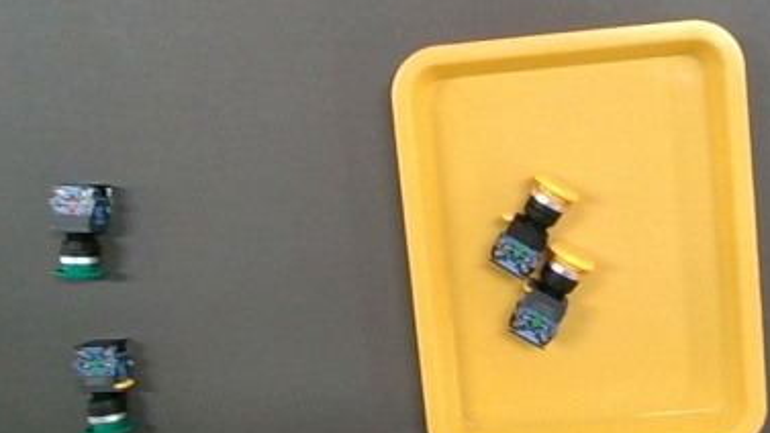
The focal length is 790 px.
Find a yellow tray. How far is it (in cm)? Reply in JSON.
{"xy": [630, 113], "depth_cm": 61.8}
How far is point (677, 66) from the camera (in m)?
0.612
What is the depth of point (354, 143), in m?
0.638
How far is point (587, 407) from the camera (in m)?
0.640
